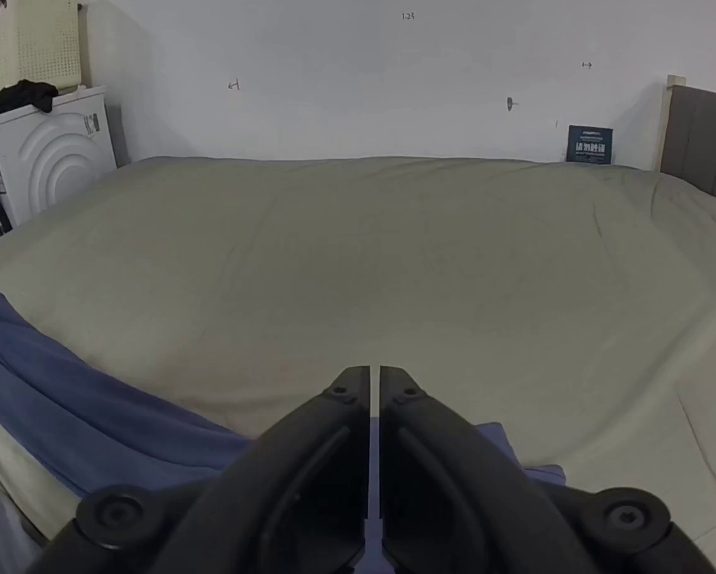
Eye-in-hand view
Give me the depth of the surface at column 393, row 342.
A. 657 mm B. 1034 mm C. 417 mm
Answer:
C.
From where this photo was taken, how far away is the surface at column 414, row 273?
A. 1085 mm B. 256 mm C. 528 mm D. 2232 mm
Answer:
C.
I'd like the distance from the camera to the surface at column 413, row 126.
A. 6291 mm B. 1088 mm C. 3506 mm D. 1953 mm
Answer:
B.
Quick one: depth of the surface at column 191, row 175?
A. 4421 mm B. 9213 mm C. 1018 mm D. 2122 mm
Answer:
C.
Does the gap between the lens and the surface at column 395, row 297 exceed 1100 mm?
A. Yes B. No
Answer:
B.
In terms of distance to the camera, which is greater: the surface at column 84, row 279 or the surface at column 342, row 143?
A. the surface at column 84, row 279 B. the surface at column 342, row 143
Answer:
B.
